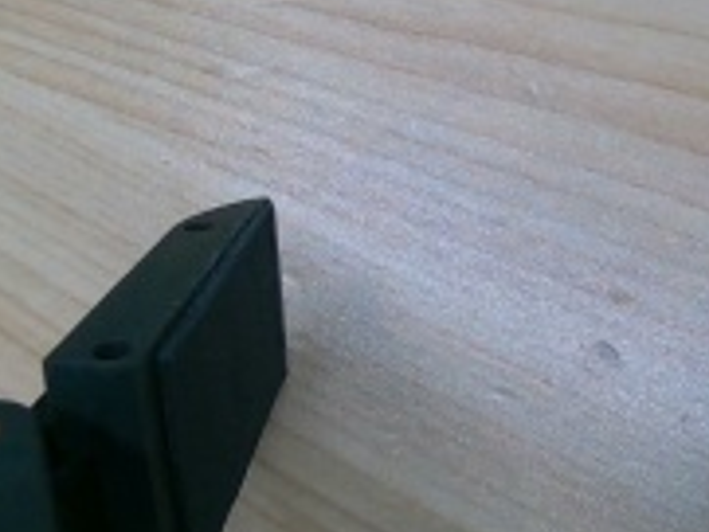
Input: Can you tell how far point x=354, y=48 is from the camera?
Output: 5.1 inches.
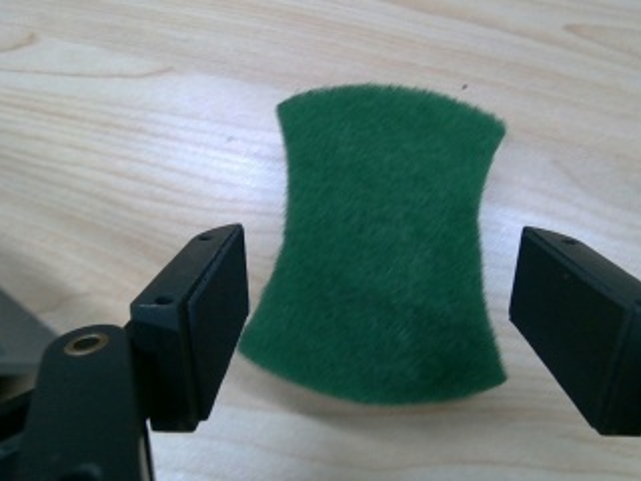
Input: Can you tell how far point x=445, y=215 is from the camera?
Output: 5.1 inches.
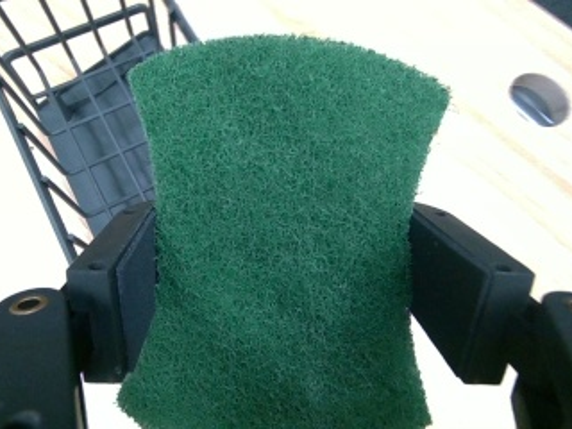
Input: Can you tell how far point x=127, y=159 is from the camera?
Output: 8.7 inches.
